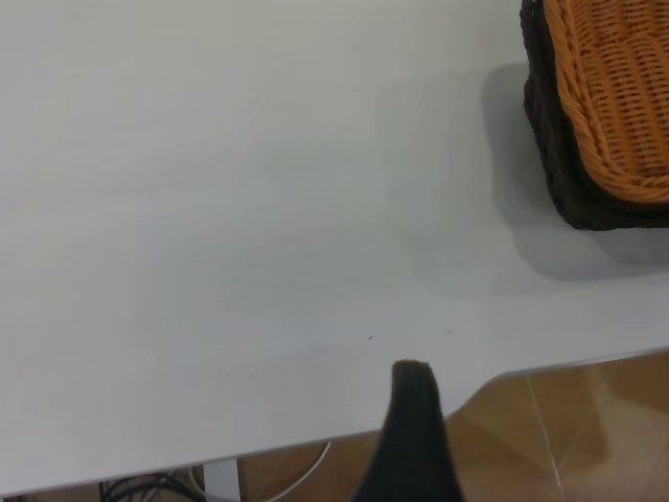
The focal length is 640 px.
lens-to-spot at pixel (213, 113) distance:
56 centimeters
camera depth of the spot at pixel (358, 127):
55 centimeters
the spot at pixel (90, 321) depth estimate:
49 centimeters
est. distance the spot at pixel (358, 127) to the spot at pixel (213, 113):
13 centimeters
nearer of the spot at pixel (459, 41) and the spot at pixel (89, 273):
the spot at pixel (89, 273)
